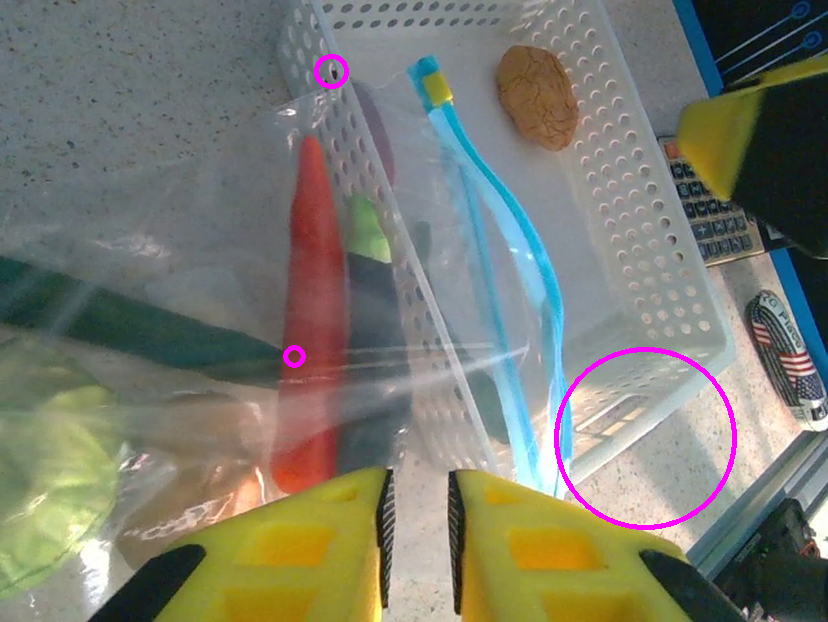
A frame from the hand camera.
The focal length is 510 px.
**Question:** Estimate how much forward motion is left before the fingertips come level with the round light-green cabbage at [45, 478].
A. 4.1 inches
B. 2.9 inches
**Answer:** B

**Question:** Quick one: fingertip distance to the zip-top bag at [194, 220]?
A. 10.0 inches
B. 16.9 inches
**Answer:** A

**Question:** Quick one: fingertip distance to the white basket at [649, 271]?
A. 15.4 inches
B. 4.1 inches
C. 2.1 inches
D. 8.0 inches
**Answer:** A

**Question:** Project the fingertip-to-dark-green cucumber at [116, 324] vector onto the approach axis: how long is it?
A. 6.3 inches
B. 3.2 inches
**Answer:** A

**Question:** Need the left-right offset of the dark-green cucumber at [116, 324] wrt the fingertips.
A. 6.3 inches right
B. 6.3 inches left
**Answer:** B

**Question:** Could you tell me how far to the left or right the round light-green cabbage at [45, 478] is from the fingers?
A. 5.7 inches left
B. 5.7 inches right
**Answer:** A

